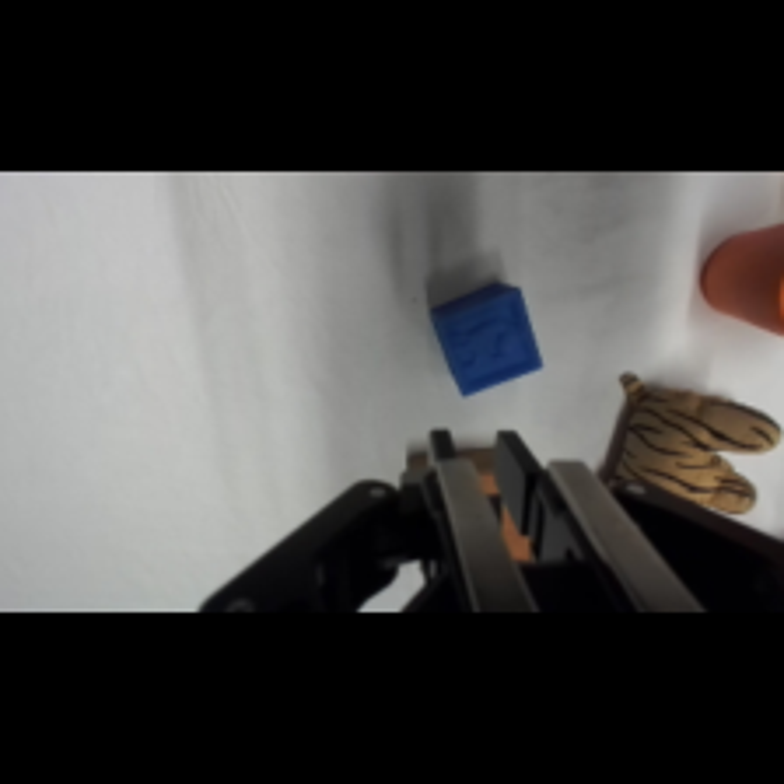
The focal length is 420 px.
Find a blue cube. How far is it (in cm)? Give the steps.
Location: (484, 337)
Endpoints: (444, 354), (530, 322)
Size in the image = sqrt((530 - 444)^2 + (354 - 322)^2) = 92 px
Real size ≈ 5.5 cm
Depth = focal length * real size / size in the image = 420 * 5.5 / 92 = 25.1 cm
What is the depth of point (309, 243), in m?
0.30
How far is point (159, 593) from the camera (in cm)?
38.2
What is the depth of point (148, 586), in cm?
38.0
